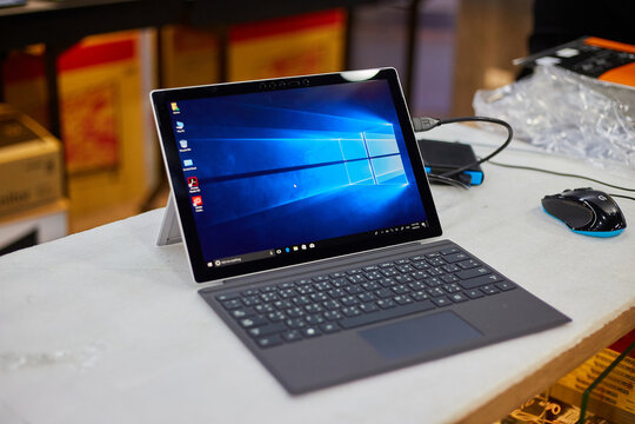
Does the black cable seen at (467, 119) or the detachable keyboard sit farther from the camera? black cable
What's the biggest dimension of the detachable keyboard, in cm? 28.2
How far is the keyboard key seen at (386, 315) located from the detachable keyboard seen at (359, 296), in cm? 3.9
What's the end-to-end length of the keyboard key seen at (386, 315), in cm? 9.2
